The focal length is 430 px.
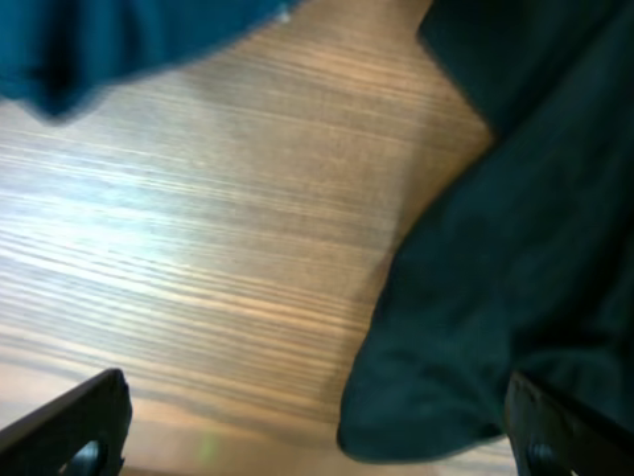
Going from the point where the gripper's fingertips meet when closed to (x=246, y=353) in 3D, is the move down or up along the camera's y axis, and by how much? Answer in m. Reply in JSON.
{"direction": "down", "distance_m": 0.043}

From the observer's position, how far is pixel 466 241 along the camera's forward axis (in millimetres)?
243

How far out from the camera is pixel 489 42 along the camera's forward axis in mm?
192

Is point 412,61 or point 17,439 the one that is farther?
point 412,61

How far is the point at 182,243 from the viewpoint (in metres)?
0.245

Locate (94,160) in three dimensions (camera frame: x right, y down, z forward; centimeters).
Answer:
(-11.5, -4.0, 22.1)

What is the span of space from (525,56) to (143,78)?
0.582 feet

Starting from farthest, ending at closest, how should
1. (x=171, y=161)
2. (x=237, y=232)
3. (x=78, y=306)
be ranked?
(x=78, y=306) → (x=237, y=232) → (x=171, y=161)

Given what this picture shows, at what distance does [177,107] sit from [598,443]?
0.669 feet

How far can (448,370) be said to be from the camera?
11.51 inches

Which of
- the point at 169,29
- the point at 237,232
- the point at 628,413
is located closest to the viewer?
the point at 169,29

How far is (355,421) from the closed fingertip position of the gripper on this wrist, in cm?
24.6

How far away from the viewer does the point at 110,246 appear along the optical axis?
9.70 inches

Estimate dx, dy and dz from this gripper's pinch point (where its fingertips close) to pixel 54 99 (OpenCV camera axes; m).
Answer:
(-0.078, -0.075, 0.033)

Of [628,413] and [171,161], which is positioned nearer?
[171,161]

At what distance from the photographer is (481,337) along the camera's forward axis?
0.278m

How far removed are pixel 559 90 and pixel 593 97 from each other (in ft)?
0.058

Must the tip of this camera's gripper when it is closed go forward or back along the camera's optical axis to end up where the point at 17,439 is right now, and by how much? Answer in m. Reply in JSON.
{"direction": "back", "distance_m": 0.032}

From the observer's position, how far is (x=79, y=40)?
0.400ft

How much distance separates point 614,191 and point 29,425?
0.267 metres

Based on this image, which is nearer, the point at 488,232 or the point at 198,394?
the point at 488,232

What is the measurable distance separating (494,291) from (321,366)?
12.4 cm

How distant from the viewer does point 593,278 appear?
0.256m

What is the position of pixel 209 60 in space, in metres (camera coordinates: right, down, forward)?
(-0.049, -0.081, 0.197)

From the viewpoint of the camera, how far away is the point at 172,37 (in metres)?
0.134

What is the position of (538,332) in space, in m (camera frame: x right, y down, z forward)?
(0.144, 0.062, 0.276)
